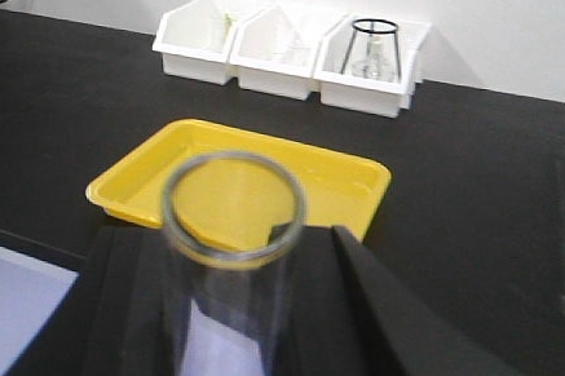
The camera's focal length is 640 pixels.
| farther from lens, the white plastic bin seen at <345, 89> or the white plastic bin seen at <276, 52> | The white plastic bin seen at <276, 52>. |
